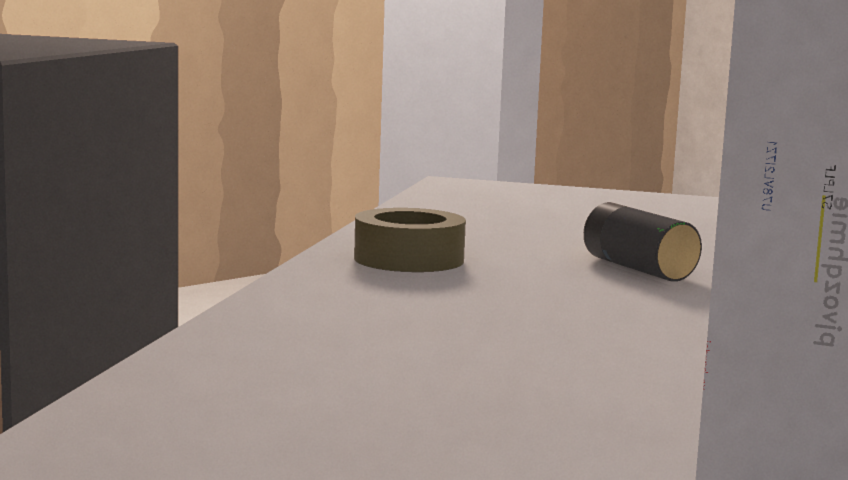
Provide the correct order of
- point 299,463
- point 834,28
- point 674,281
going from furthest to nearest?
point 674,281 → point 299,463 → point 834,28

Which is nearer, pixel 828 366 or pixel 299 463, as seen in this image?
pixel 828 366

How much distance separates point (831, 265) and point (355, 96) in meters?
3.495

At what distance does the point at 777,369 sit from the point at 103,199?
4.456 feet

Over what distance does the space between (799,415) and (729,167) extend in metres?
0.059

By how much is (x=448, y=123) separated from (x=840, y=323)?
2037mm

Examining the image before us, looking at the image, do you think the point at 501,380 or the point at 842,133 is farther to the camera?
the point at 501,380

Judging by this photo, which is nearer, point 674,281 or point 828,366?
point 828,366

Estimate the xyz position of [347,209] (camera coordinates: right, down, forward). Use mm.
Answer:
(-221, -88, 3800)

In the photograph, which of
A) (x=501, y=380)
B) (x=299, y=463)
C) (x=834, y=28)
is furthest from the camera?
(x=501, y=380)

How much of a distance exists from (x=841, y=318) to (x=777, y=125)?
45 millimetres

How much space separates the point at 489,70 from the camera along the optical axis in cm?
228.0

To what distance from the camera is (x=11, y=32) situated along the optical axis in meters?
3.011

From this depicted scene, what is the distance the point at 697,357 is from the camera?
17.66 inches

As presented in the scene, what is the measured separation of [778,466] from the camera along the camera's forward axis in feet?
0.989

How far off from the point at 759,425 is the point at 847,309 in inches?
1.33

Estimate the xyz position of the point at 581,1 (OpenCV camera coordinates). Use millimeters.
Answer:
(520, -788, 4345)

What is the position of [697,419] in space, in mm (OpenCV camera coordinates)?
(80, 53, 385)

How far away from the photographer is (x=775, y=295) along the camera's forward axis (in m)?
0.295

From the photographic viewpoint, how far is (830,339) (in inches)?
11.51

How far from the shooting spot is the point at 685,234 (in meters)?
0.557

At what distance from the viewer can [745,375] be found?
30.1 centimetres

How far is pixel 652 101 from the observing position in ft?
15.423
